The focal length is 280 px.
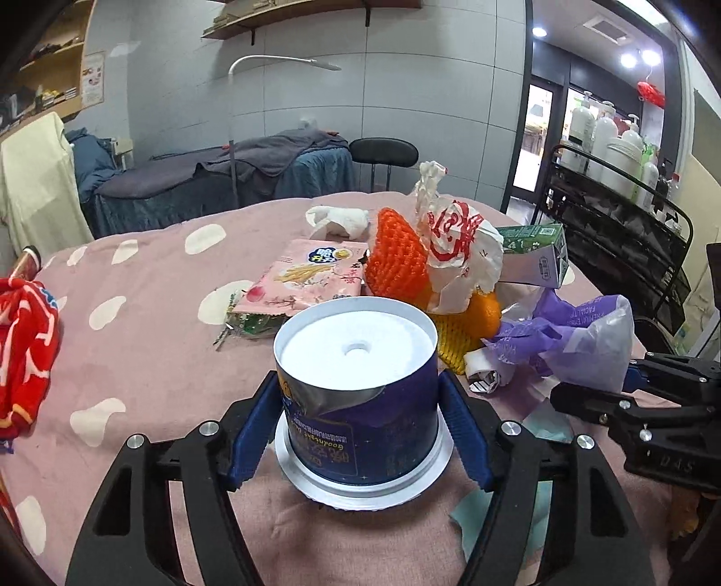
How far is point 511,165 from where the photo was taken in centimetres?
103.8

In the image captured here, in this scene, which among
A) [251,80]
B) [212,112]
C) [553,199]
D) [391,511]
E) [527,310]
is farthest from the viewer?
[212,112]

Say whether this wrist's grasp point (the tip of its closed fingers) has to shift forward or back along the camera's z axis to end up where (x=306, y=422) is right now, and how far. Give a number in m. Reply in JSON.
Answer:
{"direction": "back", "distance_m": 0.040}

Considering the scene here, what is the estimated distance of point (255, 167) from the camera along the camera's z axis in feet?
2.371

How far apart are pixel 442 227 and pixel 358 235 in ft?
0.514

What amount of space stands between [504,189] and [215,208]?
4.089 feet

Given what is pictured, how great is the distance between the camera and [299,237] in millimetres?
338

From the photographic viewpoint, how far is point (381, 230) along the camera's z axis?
0.218 meters

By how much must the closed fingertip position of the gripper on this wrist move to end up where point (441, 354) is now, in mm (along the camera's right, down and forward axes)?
(66, 9, 90)

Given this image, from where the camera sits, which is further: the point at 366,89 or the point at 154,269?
the point at 366,89

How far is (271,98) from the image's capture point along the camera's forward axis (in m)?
1.172

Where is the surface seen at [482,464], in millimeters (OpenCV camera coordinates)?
(34, 46, 64)

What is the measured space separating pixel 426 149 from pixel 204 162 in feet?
3.161

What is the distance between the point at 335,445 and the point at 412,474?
3.8 cm

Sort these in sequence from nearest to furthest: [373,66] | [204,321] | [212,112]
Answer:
[204,321] → [373,66] → [212,112]

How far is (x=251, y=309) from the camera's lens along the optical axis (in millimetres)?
217

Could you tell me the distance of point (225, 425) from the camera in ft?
0.252

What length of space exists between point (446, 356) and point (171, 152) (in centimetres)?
240.0

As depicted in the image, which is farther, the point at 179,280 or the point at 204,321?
the point at 179,280

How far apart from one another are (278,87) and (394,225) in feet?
4.978

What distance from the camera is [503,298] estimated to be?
247 millimetres

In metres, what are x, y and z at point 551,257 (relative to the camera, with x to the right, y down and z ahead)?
(0.154, -0.037, 0.184)

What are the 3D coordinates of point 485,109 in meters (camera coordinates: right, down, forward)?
(0.552, -0.862, 0.923)

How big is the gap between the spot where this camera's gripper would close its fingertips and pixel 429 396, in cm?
4.3

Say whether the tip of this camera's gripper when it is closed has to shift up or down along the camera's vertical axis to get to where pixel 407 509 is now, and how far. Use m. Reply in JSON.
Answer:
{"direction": "down", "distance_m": 0.075}

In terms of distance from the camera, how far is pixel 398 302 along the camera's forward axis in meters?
0.119

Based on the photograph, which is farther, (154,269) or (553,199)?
(553,199)
